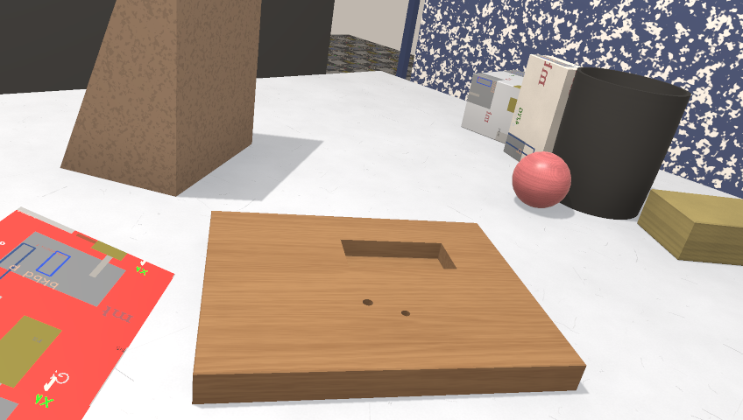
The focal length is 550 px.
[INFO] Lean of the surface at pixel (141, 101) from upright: 0 degrees
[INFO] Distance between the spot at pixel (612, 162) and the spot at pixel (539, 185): 6 cm
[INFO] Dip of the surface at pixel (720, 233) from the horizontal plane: 90 degrees
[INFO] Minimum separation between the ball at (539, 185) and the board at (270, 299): 8 cm
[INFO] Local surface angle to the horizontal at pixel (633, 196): 87 degrees
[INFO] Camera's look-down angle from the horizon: 25 degrees
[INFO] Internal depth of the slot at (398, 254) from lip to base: 1 cm
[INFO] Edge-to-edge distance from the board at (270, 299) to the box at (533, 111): 17 cm
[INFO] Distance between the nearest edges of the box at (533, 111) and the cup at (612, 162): 1 cm
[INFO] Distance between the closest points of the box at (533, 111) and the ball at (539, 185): 6 cm
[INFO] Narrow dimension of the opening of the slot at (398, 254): 3 cm
